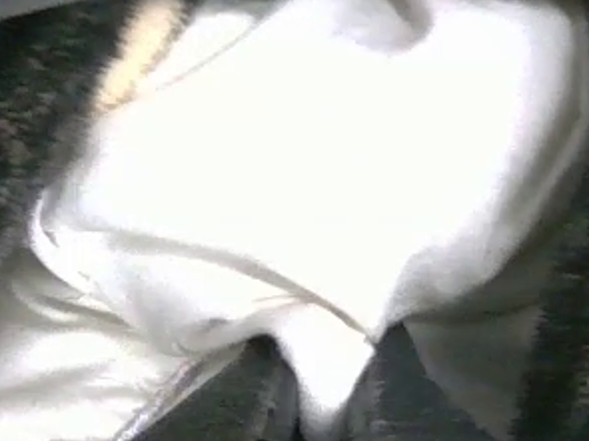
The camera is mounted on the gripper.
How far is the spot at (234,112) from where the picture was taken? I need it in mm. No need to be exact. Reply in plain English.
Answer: Its depth is about 121 millimeters.
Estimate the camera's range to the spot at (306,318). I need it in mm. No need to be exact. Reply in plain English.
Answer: I'd say 122 millimeters.
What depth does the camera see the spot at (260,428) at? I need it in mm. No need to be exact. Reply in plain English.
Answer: 89 millimeters from the camera.
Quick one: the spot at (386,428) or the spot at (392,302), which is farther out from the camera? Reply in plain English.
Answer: The spot at (392,302) sits farther back.
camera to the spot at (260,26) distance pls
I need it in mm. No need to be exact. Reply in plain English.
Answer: That's 121 millimeters.
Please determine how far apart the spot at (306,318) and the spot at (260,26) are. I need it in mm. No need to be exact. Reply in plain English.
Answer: About 41 millimeters, straight-line.
